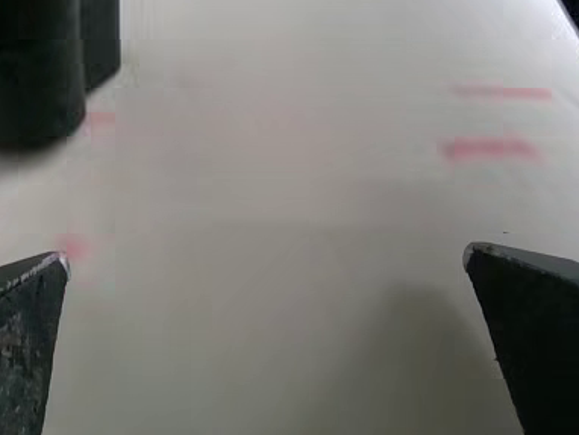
camera to the point at (496, 123) distance pls
Use a full sentence. -> Measured from the camera, the point at (496, 123) is 15.0 cm away.
Guess how far the point at (428, 112) is from the lens. Use a full sentence. -> The camera's distance to the point at (428, 112) comes out to 14.9 cm.
Which is at a greater distance from the camera, the point at (540, 406) or the point at (482, 152)? Use a full sentence. -> Between the point at (540, 406) and the point at (482, 152), the one lying at greater depth is the point at (482, 152).
